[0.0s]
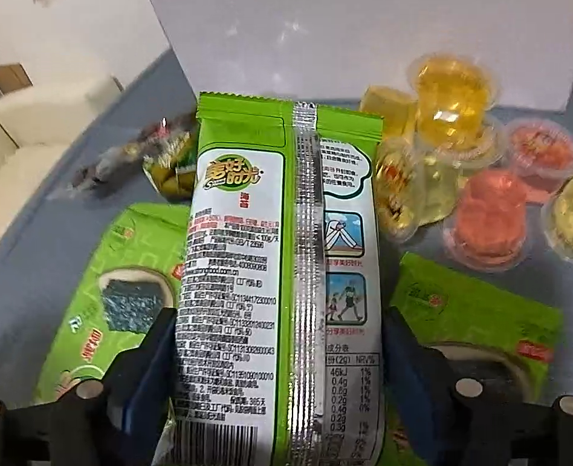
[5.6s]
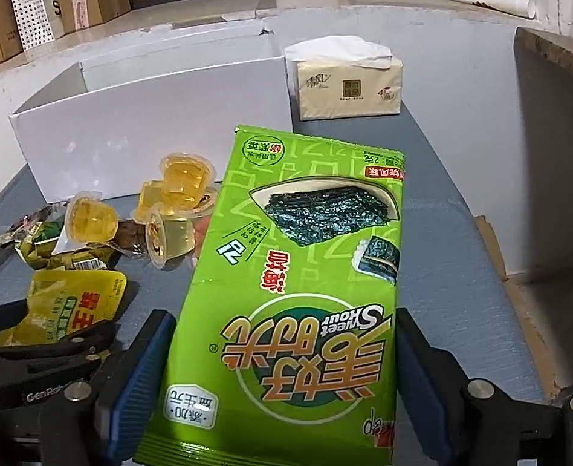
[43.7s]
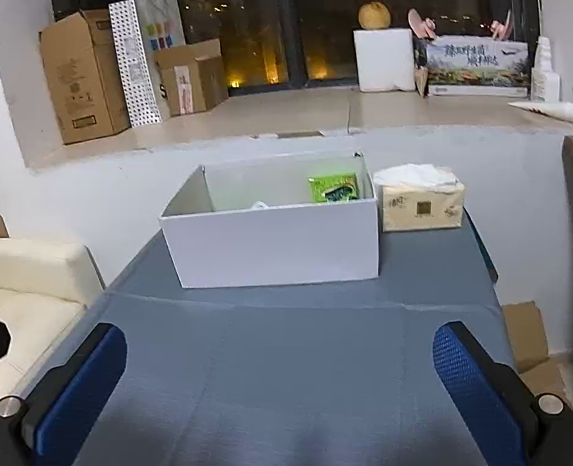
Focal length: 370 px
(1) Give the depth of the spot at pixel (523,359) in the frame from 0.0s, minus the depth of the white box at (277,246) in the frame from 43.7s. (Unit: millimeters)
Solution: -369 mm
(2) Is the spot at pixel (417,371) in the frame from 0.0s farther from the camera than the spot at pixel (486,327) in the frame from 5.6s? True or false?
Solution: False
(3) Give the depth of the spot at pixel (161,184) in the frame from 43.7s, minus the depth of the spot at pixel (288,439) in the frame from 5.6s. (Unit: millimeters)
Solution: 736 mm
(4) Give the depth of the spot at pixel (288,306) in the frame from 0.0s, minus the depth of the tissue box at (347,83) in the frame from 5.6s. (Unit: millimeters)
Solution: -323 mm
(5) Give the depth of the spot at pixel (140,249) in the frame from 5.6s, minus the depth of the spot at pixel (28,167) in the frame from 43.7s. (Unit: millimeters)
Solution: -603 mm
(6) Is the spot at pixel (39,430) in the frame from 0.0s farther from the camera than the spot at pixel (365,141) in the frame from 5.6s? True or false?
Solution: False
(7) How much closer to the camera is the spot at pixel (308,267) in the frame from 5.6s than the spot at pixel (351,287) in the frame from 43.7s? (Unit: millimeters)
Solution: 367 mm
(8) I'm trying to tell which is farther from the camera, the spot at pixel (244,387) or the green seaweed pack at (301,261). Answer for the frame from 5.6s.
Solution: The green seaweed pack at (301,261)
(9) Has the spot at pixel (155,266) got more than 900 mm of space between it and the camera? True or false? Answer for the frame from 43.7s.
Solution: False
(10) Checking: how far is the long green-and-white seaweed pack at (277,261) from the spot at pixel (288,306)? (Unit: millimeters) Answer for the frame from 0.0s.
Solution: 14 mm
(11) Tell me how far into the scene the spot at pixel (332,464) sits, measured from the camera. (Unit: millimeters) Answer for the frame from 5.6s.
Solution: 88 mm
